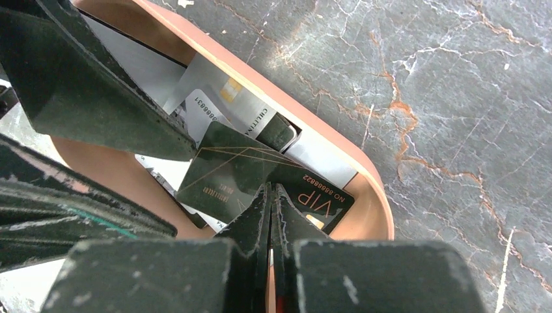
**Question:** From where this photo was taken, how far away is the black VIP card at (221, 176)?
**Answer:** 15.1cm

**Question:** From the camera's point of view, which is nearer: the spot at (209, 222) or the spot at (359, 57)?
**Answer:** the spot at (359, 57)

**Question:** Less than 20cm from the camera: is that where the spot at (492, 101) is? (yes/no)
**Answer:** yes

**Question:** How far does the spot at (177, 136) lie from the point of view of this shot?
**Answer:** 13.4cm

**Question:** From this vantage point, how far off is the spot at (269, 64)?
**Answer:** 15.4cm

**Question:** Say the depth of the spot at (418, 104).
**Answer:** 13.6cm

**Question:** From this vantage point, how far off is the spot at (472, 124)?
**Answer:** 13.1cm

**Question:** The black VIP card at (221, 176) from the spot at (418, 104), distance?
**Answer:** 10.5cm

